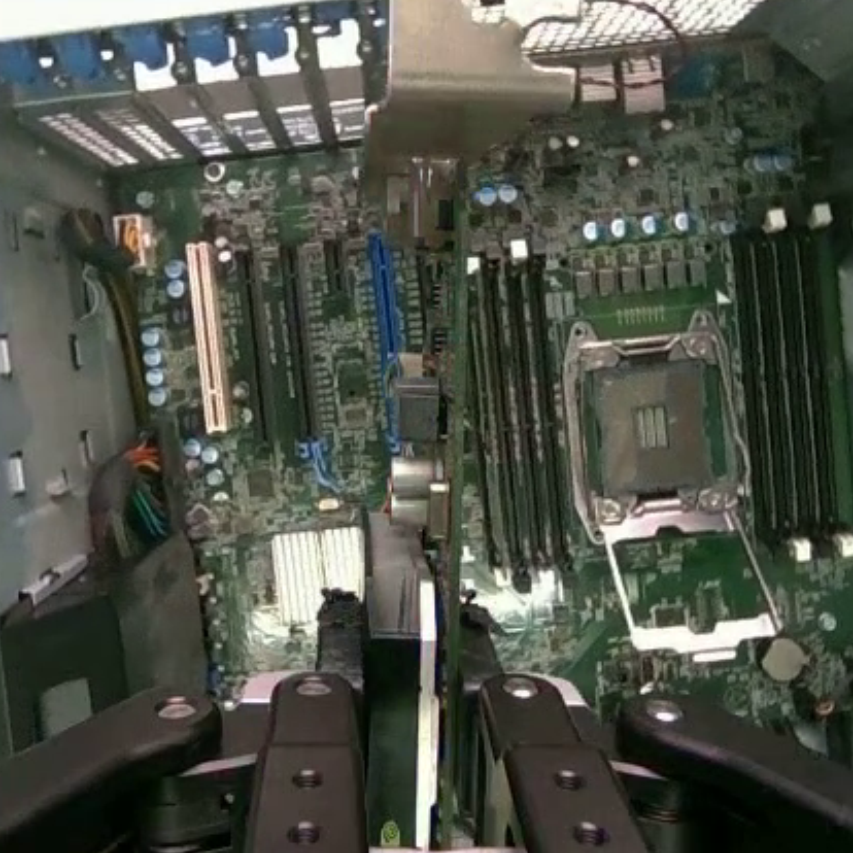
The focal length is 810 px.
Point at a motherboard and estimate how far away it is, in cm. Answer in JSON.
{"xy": [650, 349], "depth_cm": 36.9}
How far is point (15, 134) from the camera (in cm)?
28.3
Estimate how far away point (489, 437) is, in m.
0.37
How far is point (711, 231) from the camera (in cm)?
36.8
